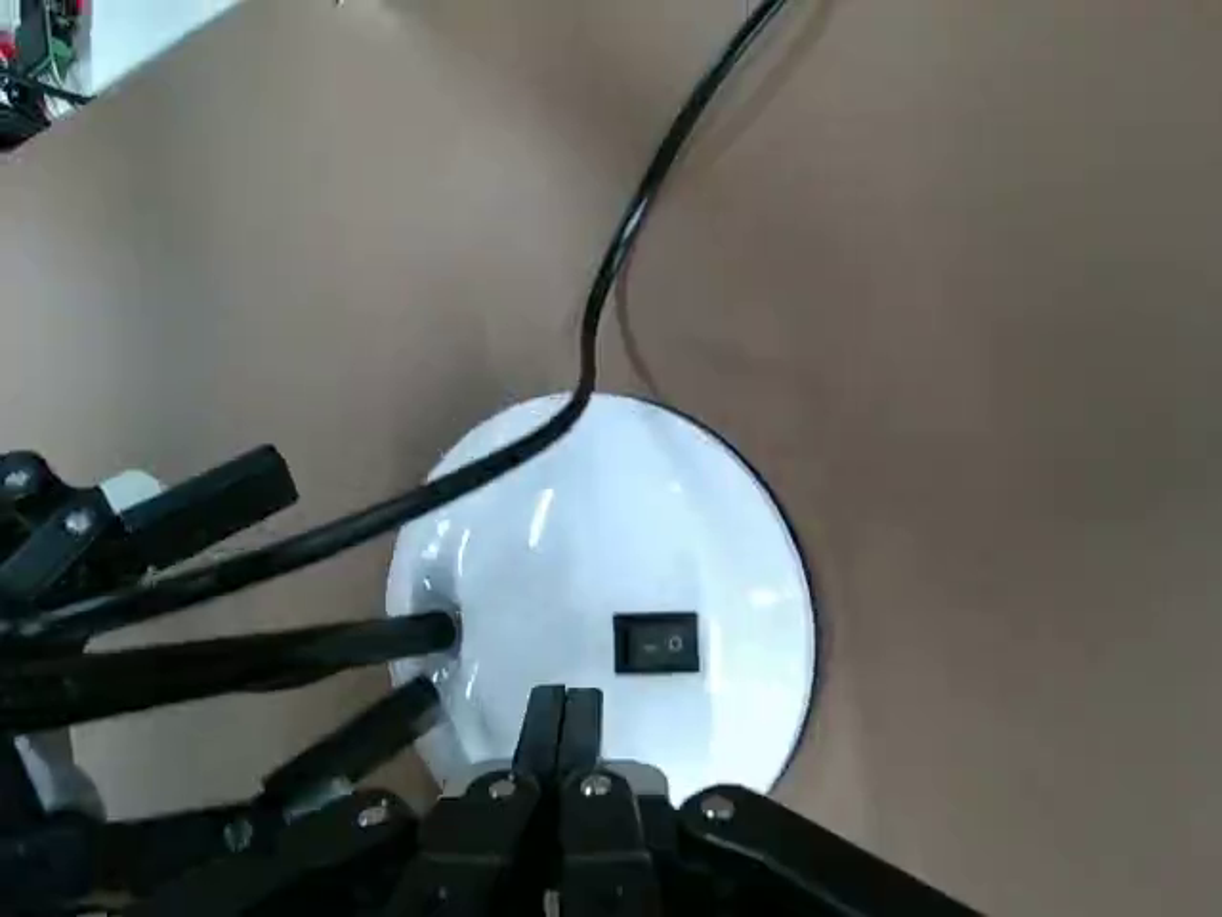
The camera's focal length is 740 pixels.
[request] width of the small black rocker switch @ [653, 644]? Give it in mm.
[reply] 16mm
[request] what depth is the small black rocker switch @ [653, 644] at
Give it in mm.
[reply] 199mm from the camera.
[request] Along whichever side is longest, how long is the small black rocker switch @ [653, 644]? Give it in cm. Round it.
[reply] Roughly 2cm at its longest.
